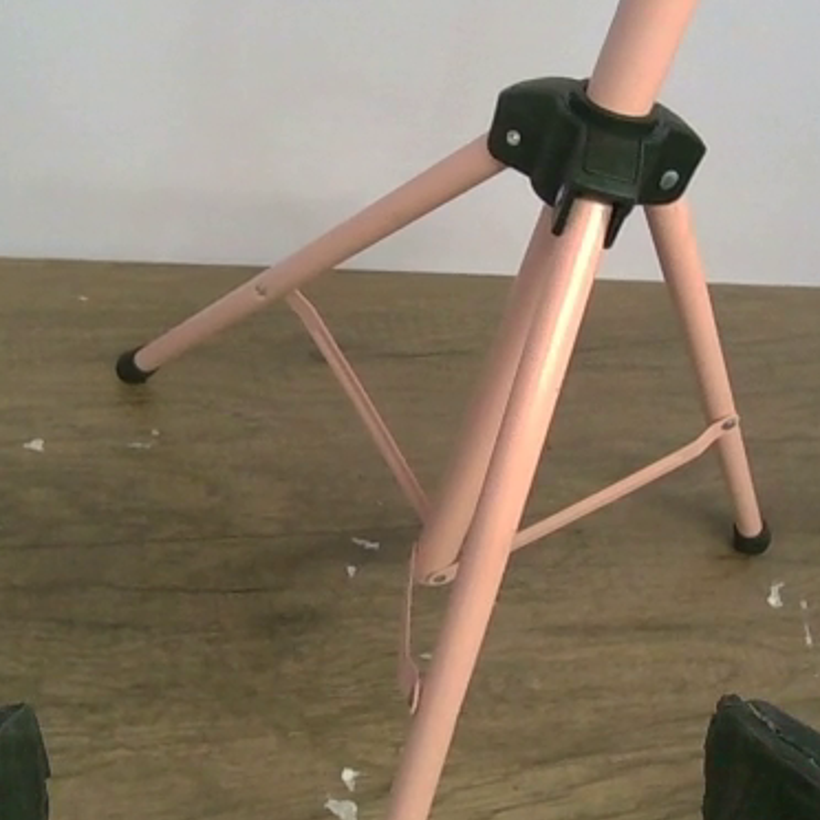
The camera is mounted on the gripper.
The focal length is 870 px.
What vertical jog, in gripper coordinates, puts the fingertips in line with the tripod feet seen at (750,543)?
Down by 18.7 centimeters

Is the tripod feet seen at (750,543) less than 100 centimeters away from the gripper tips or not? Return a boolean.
True

